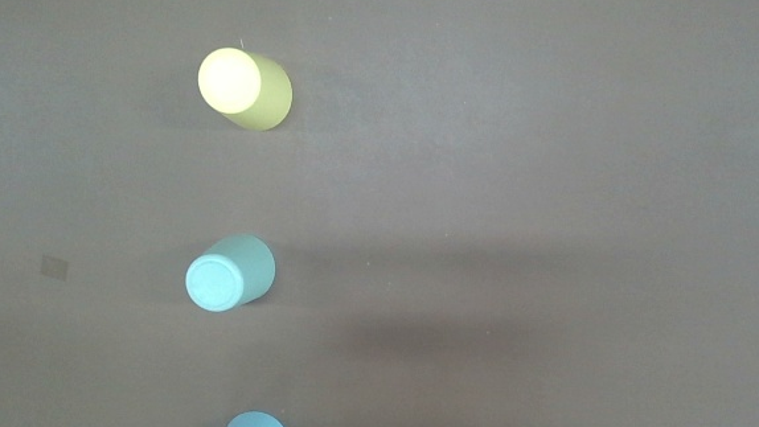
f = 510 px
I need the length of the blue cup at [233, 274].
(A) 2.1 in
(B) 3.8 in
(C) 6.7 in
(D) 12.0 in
B
